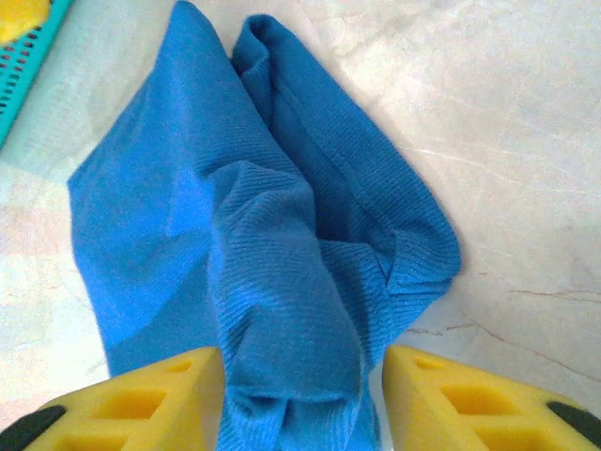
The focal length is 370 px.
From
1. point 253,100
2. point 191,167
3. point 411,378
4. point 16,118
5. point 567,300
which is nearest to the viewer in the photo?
point 411,378

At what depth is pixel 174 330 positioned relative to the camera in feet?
0.573

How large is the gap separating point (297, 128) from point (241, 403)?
0.378ft

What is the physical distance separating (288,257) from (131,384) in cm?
5.2

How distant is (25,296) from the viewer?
0.377 m

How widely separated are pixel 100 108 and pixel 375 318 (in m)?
0.294

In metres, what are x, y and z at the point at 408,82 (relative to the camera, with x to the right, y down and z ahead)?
(0.045, -0.058, 0.147)

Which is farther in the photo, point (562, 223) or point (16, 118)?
point (16, 118)

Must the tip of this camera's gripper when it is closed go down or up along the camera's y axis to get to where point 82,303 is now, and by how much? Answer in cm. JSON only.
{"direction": "down", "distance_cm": 2.8}

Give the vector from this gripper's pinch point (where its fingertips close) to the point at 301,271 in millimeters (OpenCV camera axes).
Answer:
(0, -22, 12)

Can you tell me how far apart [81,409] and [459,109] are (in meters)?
0.142

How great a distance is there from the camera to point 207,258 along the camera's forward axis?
6.53 inches

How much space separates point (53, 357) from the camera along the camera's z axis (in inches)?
12.87

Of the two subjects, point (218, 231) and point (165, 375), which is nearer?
point (165, 375)

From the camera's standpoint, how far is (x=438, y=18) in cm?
14.1

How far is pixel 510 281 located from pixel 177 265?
0.444 ft

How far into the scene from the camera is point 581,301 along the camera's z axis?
10.9 cm

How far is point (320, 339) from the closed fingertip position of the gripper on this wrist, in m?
0.008

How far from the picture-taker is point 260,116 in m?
0.174

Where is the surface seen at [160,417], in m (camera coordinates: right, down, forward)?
(-0.022, 0.031, 0.060)

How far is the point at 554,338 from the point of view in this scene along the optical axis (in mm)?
113

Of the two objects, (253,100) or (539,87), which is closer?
(539,87)

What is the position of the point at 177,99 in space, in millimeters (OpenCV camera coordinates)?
(-53, -58, 166)

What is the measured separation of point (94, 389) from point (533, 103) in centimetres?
14.6

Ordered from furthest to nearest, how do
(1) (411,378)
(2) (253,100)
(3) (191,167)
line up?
(2) (253,100) → (3) (191,167) → (1) (411,378)

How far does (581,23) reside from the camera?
0.114 m

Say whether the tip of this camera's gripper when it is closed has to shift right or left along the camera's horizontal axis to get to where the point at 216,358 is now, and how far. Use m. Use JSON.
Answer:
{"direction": "left", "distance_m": 0.020}
